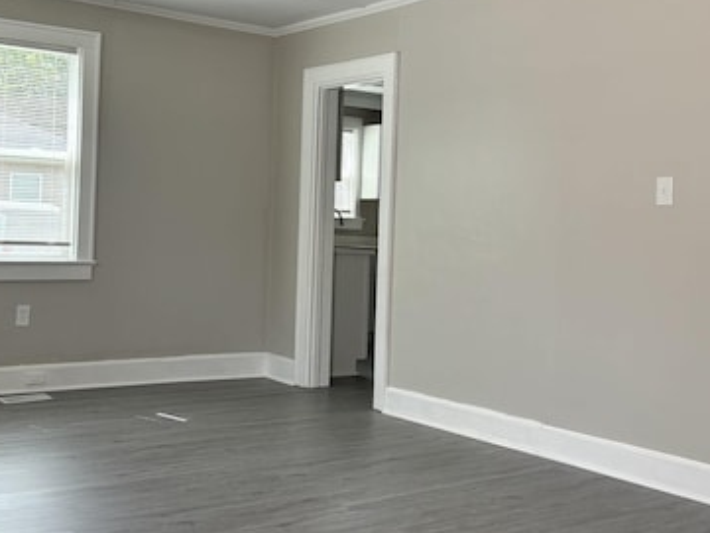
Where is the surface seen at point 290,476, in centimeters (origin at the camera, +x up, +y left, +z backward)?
(-88, 28, -387)

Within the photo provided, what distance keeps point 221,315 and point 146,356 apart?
0.59 metres

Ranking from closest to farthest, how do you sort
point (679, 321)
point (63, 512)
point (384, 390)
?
point (63, 512)
point (679, 321)
point (384, 390)

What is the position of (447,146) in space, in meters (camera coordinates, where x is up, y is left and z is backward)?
(0.65, -0.50, -4.94)

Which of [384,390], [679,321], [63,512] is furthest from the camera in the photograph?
[384,390]

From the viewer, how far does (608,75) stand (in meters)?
4.13

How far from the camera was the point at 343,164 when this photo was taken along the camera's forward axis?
8.03m

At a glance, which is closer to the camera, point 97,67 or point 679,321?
point 679,321

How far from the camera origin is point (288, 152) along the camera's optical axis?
20.4 feet

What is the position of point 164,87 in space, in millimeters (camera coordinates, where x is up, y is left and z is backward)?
(1159, 1236, -5817)

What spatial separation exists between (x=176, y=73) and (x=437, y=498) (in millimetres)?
3435

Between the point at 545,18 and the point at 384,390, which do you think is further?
the point at 384,390

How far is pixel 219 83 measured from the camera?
6062 mm

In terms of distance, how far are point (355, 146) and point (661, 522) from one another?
513 centimetres

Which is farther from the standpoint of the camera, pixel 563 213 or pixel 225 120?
pixel 225 120

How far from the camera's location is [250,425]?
4.80 m

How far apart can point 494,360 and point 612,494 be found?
1029 millimetres

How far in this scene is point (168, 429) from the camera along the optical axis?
15.1ft

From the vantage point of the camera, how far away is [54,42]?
5374 millimetres

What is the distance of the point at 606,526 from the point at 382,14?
323cm

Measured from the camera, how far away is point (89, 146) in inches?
217

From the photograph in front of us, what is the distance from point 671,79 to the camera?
3.89 metres

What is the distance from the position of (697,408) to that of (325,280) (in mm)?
2782
